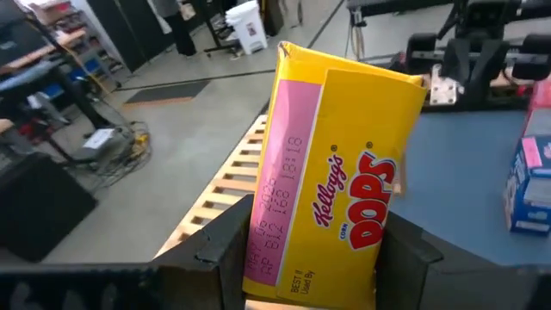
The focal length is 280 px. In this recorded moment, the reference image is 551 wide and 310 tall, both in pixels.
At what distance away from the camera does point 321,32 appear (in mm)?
3711

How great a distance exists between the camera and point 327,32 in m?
3.694

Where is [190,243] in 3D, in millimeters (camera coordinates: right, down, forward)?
(-21, 21, 67)

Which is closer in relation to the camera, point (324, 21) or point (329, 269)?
point (329, 269)

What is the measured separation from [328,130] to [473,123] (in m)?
0.636

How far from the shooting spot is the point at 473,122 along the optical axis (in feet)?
1.881

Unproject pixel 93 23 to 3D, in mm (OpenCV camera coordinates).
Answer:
(-3074, -2232, 4597)

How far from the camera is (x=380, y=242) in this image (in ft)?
0.256

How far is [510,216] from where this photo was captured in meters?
0.385

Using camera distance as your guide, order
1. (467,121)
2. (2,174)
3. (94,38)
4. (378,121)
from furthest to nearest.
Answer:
(94,38) > (2,174) > (467,121) > (378,121)

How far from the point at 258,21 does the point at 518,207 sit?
12.650 ft

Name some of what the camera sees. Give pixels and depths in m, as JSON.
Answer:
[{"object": "slats", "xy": [229, 186], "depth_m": 0.400}]

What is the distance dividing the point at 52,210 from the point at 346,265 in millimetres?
2710

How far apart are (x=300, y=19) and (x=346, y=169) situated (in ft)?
15.581

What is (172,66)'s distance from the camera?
4731 millimetres

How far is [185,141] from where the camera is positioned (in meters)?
2.702

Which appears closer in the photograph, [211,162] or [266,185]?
[266,185]

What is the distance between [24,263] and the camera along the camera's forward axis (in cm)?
210.8
